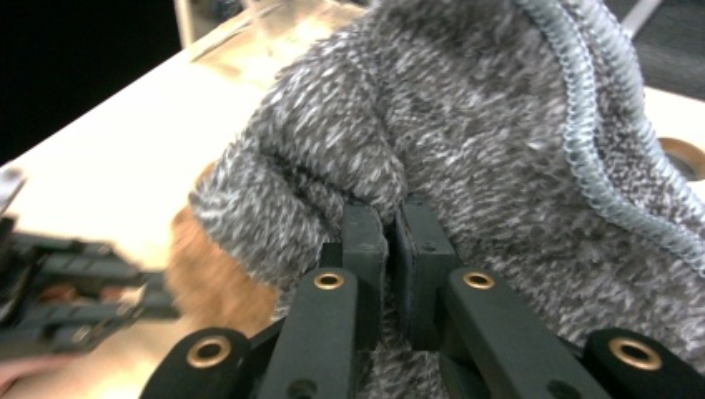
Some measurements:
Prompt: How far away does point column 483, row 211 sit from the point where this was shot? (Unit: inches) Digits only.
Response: 4.5

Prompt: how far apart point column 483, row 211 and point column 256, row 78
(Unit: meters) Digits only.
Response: 0.378

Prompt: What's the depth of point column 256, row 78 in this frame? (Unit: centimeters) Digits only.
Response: 42.7

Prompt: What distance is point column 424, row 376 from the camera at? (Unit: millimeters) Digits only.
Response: 94

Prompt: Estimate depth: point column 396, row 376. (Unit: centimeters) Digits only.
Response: 9.3

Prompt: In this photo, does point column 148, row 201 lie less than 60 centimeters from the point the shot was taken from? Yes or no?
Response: Yes

